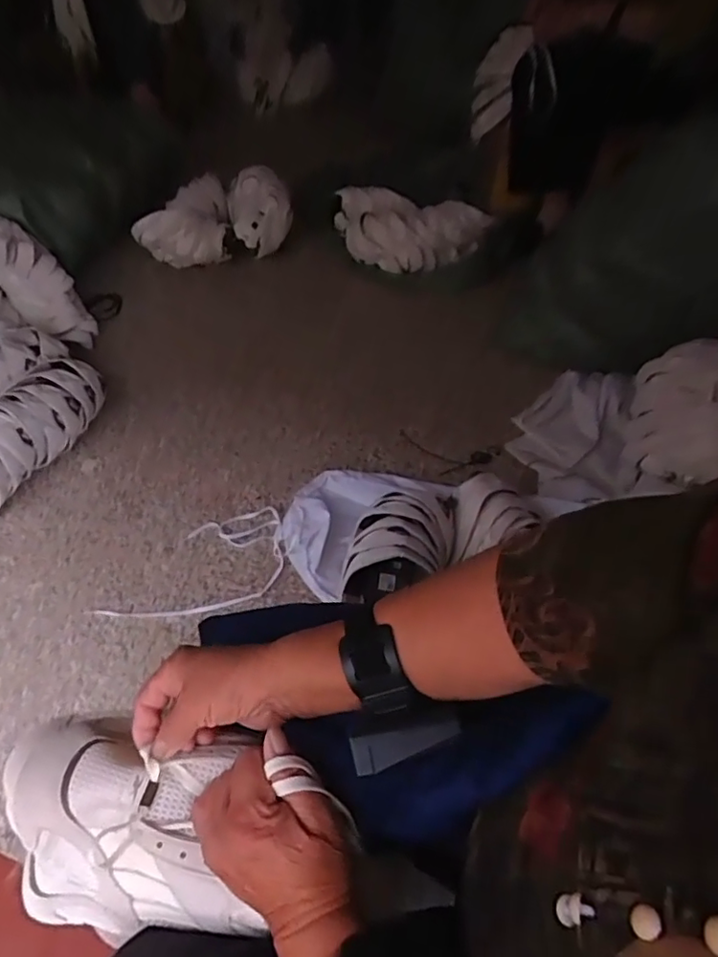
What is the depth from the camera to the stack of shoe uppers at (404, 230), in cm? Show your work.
Edge pixels: (337, 195), (495, 223)
True span across the view ≈ 38.9 cm
Span in pixels = √((495 − 337)² + (223 − 195)²) = 160 px
Focal length ≈ 580 px
Distance = focal length × true span ÷ span in pixels = 580 × 38.9 ÷ 160 = 141.0 cm
